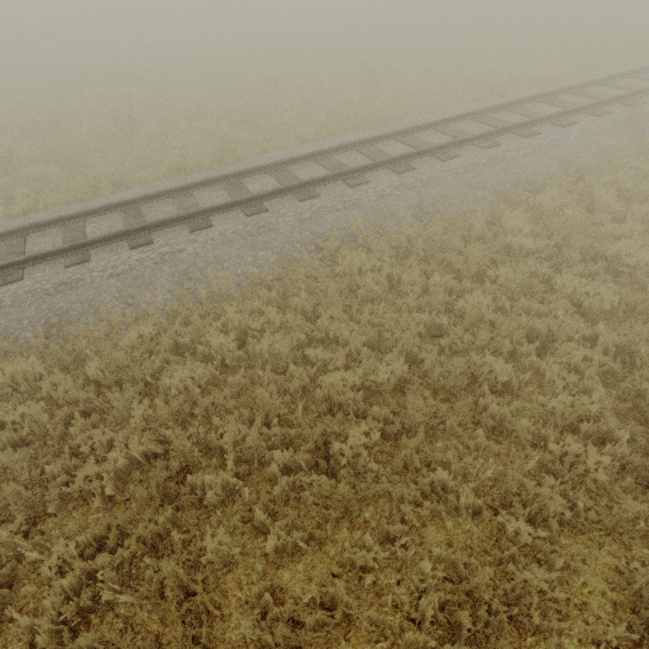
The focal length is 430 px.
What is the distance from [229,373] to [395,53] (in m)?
20.8

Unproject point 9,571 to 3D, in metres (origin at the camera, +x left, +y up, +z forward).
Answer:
(3.42, -2.68, 4.22)

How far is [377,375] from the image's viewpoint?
5.74 metres

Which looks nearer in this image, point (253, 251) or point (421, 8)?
point (253, 251)

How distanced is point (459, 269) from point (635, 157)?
20.4ft

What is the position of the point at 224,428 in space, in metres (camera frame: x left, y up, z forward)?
(1.25, -1.31, 5.14)

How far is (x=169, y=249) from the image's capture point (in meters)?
8.34

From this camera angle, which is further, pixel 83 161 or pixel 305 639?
pixel 83 161

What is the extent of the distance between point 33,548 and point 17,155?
15.8 metres

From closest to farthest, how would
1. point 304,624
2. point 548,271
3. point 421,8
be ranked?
point 304,624
point 548,271
point 421,8

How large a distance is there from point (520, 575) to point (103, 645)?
3.98 metres

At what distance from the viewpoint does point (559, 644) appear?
369 centimetres

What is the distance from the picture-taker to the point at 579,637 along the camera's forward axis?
3.73 metres

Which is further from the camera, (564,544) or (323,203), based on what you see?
(323,203)

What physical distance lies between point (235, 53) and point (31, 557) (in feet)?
91.9

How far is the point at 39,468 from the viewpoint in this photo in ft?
16.0

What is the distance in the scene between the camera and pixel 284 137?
13280 millimetres

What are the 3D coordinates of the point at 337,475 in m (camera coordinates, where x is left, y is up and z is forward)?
(-0.15, -1.80, 4.93)

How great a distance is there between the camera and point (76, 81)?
2279 centimetres

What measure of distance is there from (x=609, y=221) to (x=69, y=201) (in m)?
12.8

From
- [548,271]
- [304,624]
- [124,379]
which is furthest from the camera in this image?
[548,271]

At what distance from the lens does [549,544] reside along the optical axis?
13.5ft
